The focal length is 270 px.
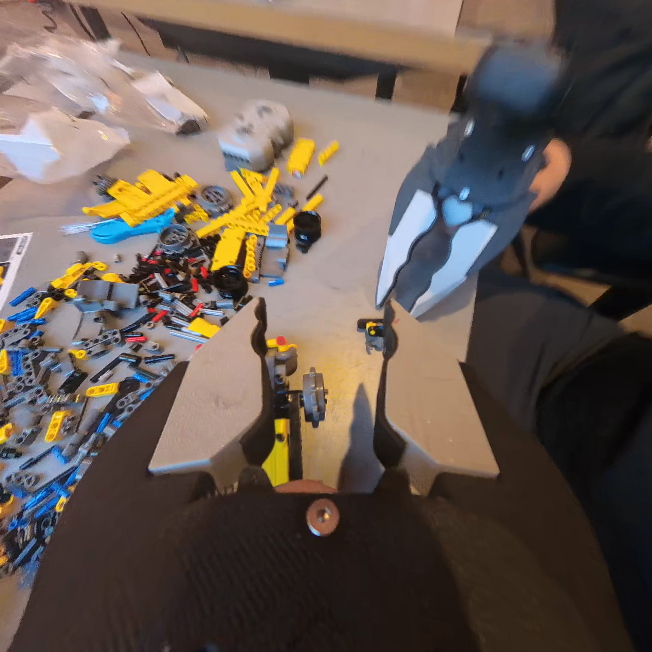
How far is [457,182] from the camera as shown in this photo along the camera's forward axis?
0.677 feet

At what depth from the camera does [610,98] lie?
1.775 ft

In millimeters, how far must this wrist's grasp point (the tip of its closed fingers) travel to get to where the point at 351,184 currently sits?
253

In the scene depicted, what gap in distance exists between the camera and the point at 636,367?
256 mm

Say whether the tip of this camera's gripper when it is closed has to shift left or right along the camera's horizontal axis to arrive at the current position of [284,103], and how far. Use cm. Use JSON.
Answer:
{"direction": "left", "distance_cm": 6.3}

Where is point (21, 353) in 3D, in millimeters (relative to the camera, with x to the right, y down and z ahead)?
(-267, 24, 241)

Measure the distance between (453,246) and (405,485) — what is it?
20.8 cm

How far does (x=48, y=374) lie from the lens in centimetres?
23.6

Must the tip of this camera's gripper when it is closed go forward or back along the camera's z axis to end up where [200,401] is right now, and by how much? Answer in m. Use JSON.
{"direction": "back", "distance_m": 0.076}

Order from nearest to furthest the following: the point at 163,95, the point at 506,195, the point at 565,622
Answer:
1. the point at 565,622
2. the point at 506,195
3. the point at 163,95

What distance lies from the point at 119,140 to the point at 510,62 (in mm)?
436

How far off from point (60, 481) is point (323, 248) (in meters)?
0.294

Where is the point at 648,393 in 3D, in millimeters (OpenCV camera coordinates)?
(264, 55, 224)

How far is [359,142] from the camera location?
379 millimetres

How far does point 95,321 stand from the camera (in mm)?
248

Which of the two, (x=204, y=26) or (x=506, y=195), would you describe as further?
(x=204, y=26)

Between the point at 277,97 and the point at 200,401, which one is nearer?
the point at 200,401

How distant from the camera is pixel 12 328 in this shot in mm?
257

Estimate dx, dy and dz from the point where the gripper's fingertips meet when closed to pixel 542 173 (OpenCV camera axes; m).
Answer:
(0.175, -0.109, 0.069)

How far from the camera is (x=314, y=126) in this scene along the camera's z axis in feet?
1.297

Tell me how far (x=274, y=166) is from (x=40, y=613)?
40.7cm

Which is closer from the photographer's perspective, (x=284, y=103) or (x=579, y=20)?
(x=284, y=103)

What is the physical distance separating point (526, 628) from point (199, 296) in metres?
0.292

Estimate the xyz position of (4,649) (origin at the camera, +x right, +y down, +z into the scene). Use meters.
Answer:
(-0.196, 0.197, 0.167)

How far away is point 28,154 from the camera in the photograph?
26.0 cm

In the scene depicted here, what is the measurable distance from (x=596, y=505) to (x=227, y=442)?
0.976ft

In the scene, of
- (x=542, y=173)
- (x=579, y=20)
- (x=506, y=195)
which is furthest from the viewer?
(x=579, y=20)
